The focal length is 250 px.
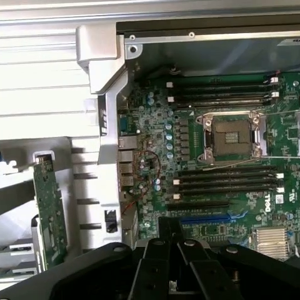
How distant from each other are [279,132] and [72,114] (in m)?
0.311

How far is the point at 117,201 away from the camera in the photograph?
209 mm

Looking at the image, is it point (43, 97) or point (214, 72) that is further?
point (43, 97)

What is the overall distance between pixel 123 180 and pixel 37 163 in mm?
113

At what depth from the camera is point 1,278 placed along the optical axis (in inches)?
14.55

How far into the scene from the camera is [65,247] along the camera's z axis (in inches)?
13.96

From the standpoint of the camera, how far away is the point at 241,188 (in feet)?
1.174

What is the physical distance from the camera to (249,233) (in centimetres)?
36.3

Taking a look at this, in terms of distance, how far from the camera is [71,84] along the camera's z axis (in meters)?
0.375

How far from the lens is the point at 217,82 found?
357 millimetres

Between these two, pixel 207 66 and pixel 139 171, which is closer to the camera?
pixel 207 66

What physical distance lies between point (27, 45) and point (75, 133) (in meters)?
0.154

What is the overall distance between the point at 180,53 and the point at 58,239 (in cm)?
28.8

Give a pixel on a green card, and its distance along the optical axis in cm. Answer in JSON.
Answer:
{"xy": [50, 215], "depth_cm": 32.1}

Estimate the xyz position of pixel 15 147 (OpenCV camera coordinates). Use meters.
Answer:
(-0.199, -0.004, 0.363)

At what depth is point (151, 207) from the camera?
1.185 feet

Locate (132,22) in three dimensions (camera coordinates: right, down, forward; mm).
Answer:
(-15, -108, 208)
